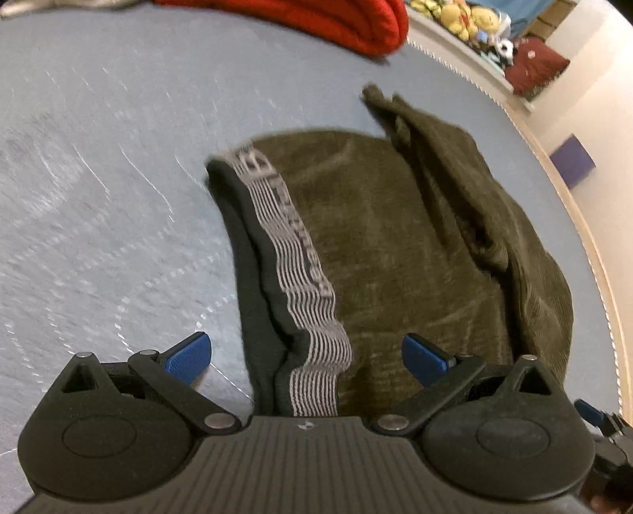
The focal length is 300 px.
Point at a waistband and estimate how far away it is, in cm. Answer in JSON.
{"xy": [300, 276], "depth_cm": 18.0}
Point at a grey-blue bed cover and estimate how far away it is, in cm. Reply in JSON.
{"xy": [99, 197], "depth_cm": 16.7}
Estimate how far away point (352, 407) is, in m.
0.167
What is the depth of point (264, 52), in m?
0.356
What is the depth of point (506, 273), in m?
0.264
